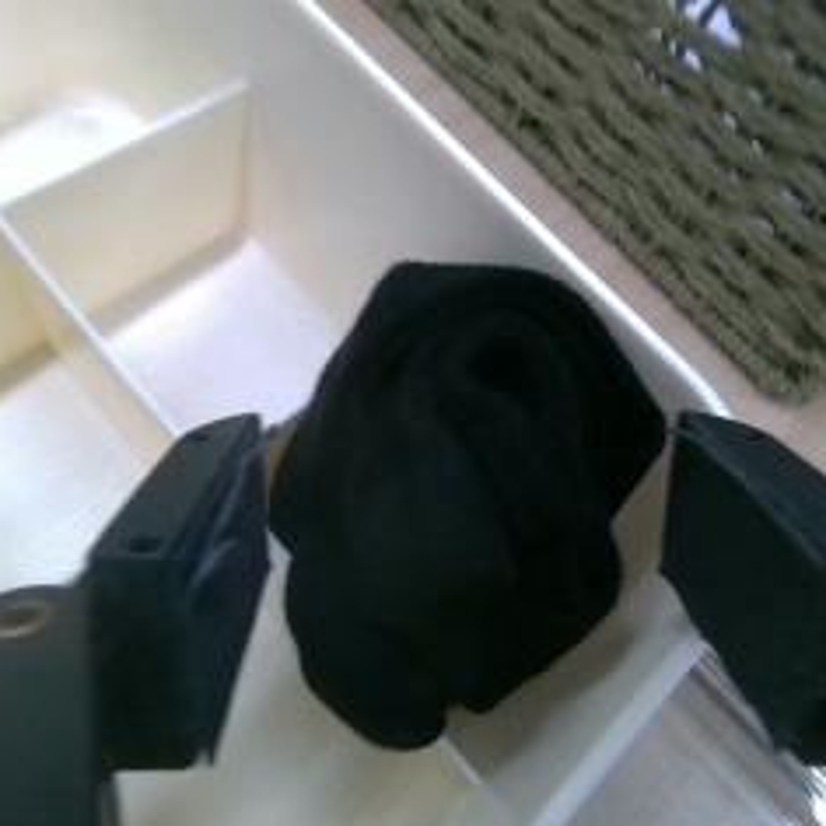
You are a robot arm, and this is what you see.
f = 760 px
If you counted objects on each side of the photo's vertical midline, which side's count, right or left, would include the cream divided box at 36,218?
left
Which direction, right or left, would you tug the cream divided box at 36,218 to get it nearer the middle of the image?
right
